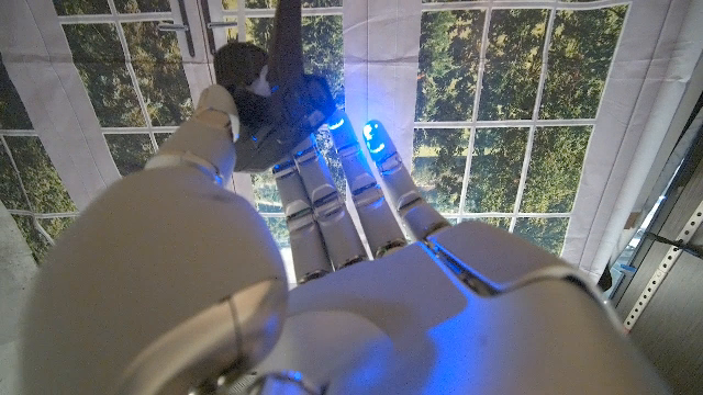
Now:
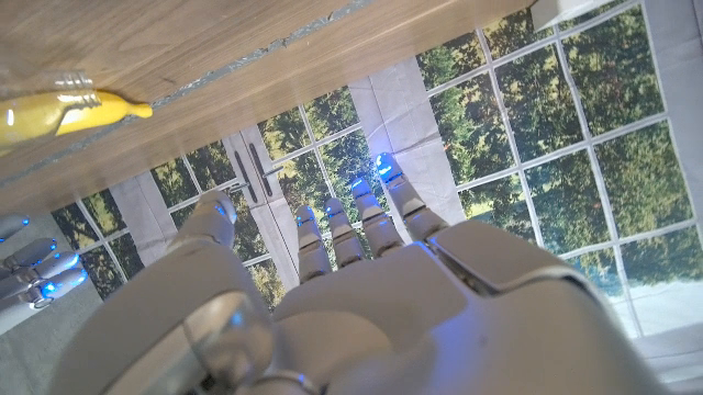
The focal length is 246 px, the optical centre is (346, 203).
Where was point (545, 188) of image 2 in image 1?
[485, 151]
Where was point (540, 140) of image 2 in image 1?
[500, 105]
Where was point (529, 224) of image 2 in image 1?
[461, 179]
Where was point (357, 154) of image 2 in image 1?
[329, 45]
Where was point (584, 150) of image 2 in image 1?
[528, 129]
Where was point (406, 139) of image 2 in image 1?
[384, 51]
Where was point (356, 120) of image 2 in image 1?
[338, 2]
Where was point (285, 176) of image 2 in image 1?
[236, 36]
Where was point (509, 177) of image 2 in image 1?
[462, 130]
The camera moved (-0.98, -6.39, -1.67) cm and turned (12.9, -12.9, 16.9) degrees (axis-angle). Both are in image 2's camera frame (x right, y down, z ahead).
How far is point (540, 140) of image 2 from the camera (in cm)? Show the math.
Match in image 1: (500, 105)
Lens distortion: small, but non-square pixels can throw off triangulation
Depth by eye ≈ 48.6 cm
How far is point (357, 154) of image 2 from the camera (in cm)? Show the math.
Match in image 1: (329, 45)
Lens distortion: small, but non-square pixels can throw off triangulation
Depth by eye ≈ 55.1 cm
